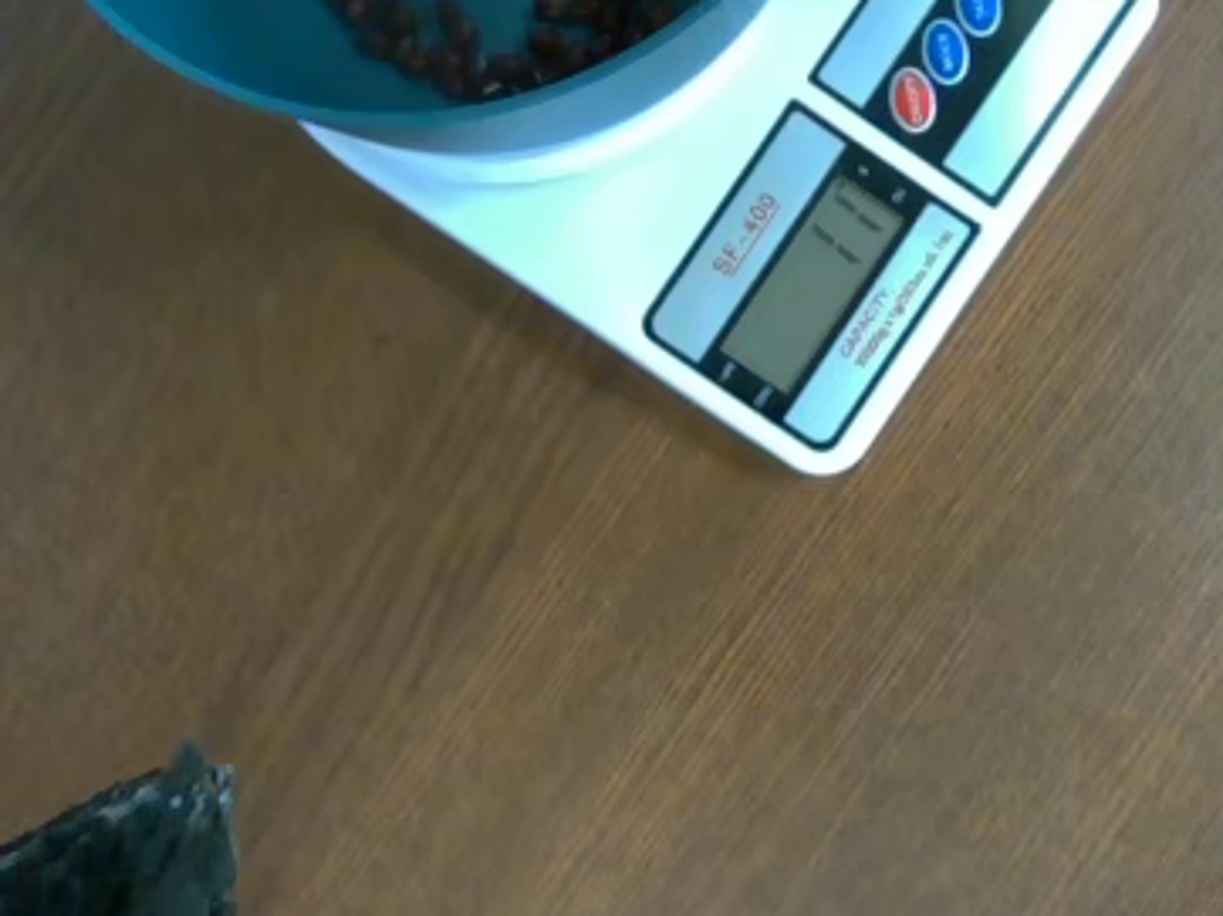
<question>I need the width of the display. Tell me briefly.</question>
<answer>Around 0.020 meters, I'd say.</answer>
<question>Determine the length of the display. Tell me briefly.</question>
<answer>Roughly 0.051 meters.</answer>
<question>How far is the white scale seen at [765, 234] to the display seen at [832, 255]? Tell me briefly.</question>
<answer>~0.017 meters</answer>
